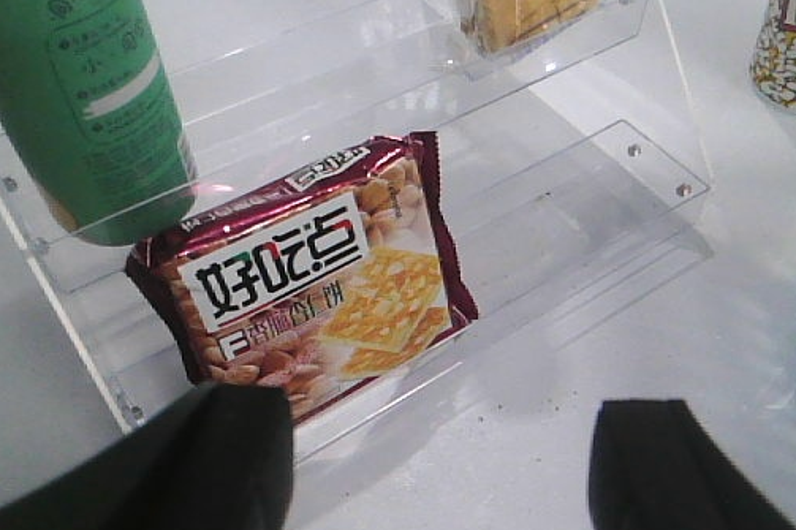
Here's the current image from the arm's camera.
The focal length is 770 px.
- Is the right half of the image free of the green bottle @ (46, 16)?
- Yes
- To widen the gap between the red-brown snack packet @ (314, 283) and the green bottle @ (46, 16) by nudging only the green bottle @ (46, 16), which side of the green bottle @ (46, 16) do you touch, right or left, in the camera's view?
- Right
